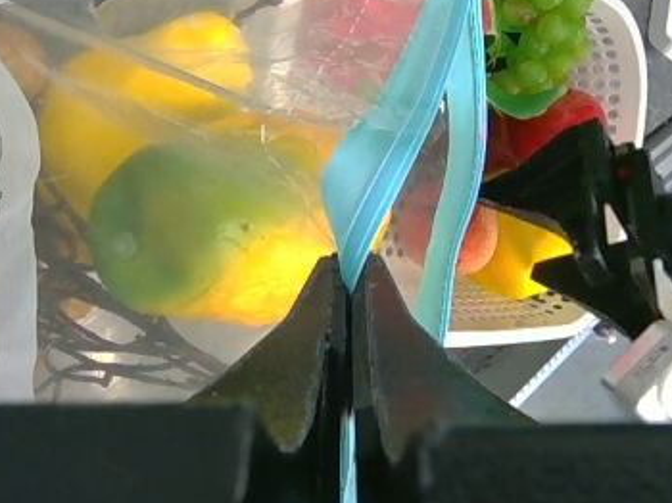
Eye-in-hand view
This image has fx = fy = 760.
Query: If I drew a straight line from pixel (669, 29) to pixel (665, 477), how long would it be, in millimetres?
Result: ~791 mm
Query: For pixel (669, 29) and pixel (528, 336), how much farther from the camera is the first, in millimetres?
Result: It's 230 mm farther away.
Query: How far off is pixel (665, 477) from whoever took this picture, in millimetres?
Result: The depth is 33 mm.
